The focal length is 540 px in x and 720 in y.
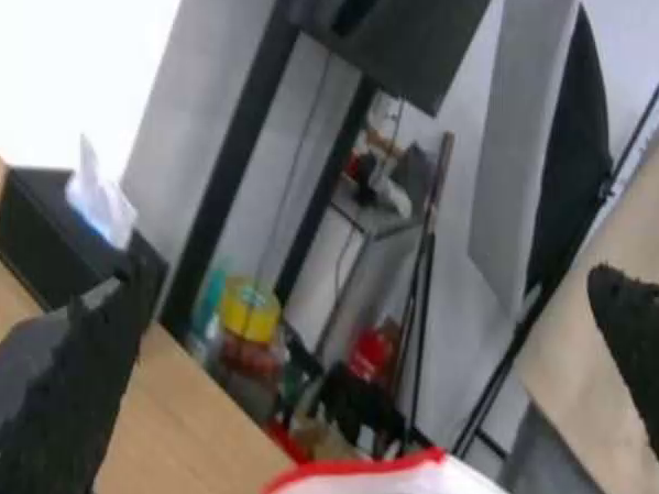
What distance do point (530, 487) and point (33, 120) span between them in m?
0.996

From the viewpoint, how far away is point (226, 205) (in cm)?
93.7

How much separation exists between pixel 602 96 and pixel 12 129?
1.402 meters

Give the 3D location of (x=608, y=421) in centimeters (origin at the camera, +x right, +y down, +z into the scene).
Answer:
(44.4, 20.9, 83.2)

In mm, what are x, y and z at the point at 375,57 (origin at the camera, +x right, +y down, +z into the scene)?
(78, -241, 918)

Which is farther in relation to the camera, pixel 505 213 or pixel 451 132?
pixel 451 132

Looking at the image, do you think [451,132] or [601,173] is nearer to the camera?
[601,173]

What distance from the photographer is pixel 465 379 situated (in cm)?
277.2

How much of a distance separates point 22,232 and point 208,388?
0.963 feet

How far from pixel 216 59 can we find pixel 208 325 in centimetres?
39.7

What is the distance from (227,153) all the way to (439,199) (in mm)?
1824

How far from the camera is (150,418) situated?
0.678 m

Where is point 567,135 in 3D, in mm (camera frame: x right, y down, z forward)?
(638, -224, 1435)

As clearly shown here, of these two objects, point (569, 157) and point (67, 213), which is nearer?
point (67, 213)

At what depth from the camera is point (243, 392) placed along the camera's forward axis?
1.073 m

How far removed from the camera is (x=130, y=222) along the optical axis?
2.239 ft

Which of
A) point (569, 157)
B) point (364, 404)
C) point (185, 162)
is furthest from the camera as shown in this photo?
point (364, 404)

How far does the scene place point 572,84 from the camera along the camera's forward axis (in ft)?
4.521

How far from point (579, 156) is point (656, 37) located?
1.155 metres

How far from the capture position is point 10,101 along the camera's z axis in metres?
0.908

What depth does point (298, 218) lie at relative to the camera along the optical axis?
4.592 ft

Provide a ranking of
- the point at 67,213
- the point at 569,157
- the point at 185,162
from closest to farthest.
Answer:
the point at 67,213, the point at 185,162, the point at 569,157

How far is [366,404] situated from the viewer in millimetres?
2317
